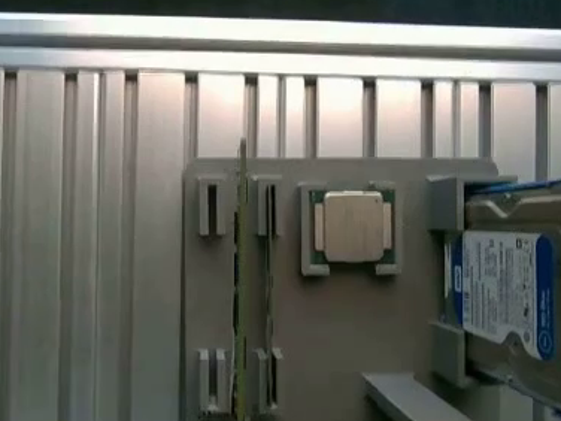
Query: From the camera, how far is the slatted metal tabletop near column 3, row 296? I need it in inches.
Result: 14.3
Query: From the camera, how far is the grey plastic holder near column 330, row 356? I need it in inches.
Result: 15.3
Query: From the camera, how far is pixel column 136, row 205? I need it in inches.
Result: 14.9
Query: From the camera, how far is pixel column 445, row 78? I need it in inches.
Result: 16.3
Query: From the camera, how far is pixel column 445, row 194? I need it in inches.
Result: 14.9
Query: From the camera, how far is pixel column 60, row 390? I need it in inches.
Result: 14.5
